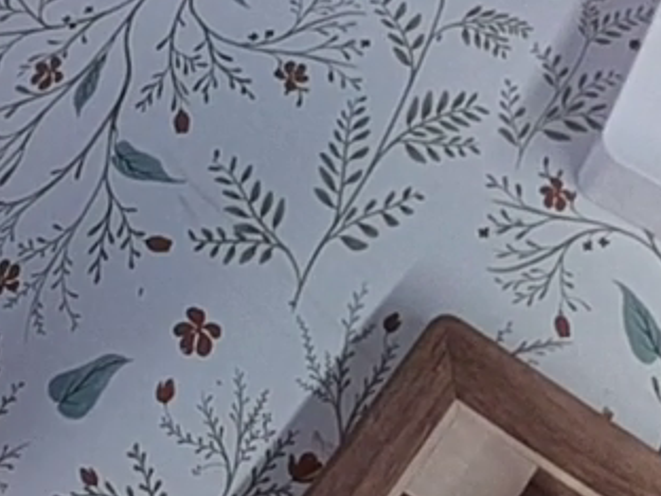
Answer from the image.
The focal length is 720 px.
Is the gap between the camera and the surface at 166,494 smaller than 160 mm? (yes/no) no
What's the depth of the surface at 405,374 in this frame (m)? approximately 0.221 m
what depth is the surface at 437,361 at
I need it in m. approximately 0.221 m
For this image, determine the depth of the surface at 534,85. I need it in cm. approximately 27.9 cm
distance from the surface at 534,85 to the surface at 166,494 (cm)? approximately 20.9 cm
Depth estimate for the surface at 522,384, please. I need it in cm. approximately 21.8 cm
